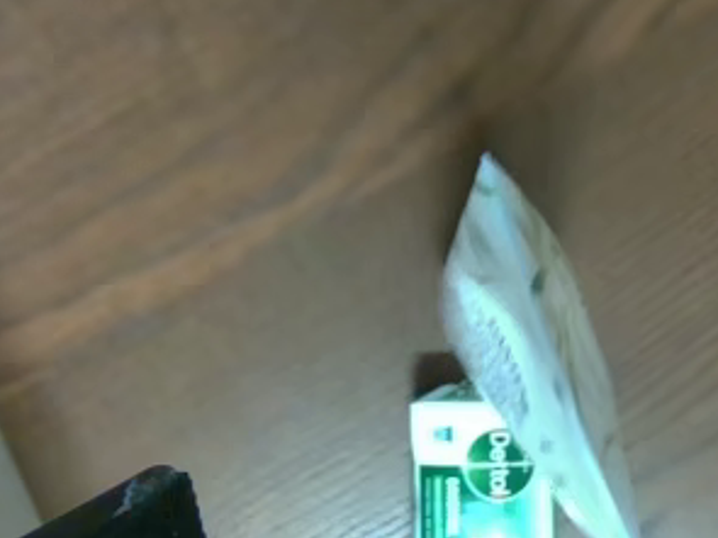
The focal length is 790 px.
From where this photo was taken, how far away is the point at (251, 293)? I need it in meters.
It's about 0.341 meters away.

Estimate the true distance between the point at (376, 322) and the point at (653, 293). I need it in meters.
approx 0.118 meters

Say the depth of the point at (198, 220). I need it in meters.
Estimated at 0.342 meters.

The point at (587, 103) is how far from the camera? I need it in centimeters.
Roughly 32.0 centimeters from the viewpoint.

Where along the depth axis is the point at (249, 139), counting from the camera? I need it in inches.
Depth: 13.3 inches.

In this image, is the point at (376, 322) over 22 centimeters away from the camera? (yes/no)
Yes

